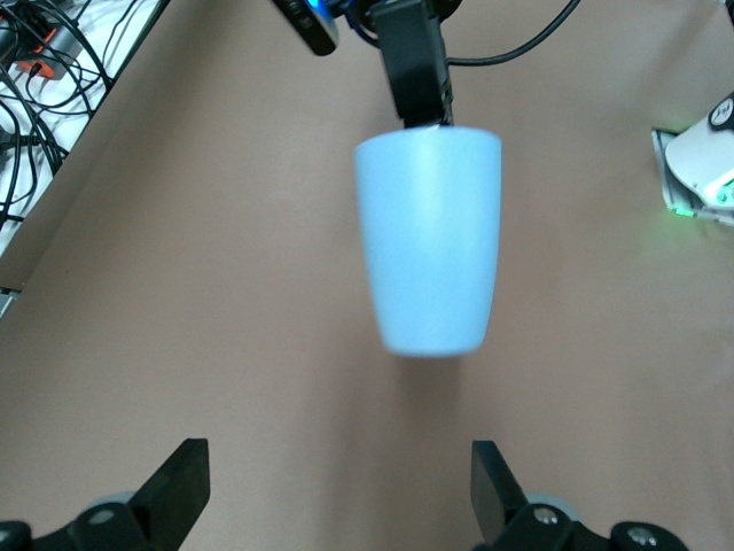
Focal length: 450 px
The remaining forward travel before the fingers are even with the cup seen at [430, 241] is 11 cm.
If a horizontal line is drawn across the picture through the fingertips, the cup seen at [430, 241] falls above it.
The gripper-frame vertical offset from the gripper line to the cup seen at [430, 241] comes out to 8 cm up.
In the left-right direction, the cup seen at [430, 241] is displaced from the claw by 5 cm right.
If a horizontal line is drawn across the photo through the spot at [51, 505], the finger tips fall above it.
